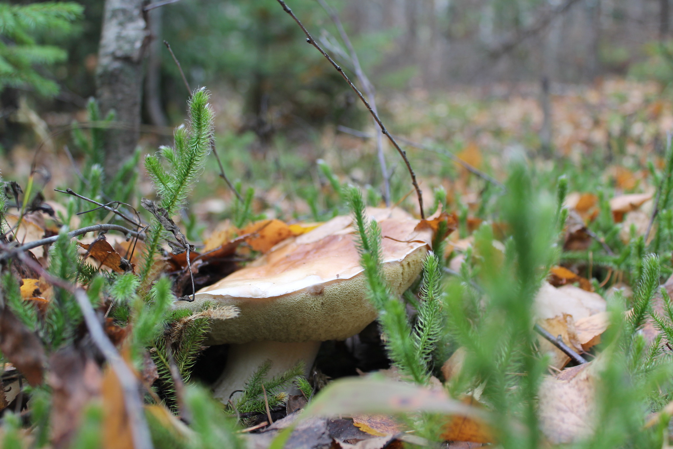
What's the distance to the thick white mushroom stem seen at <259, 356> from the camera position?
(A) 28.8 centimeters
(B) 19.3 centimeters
A
